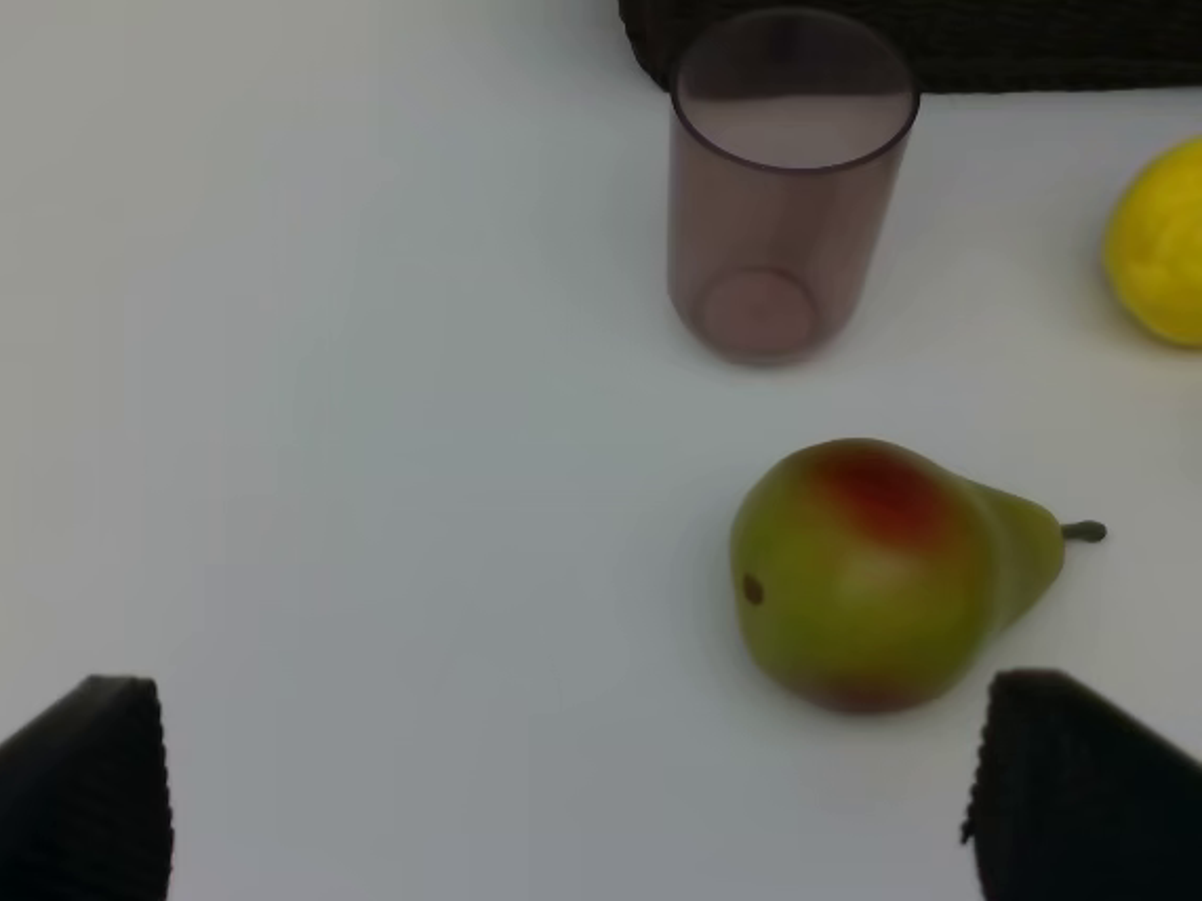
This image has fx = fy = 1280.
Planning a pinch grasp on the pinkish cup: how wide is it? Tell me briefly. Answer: It's about 56 mm across.
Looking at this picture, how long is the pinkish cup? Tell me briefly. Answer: close to 96 mm
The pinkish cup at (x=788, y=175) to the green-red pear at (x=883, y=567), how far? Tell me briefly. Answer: roughly 92 mm
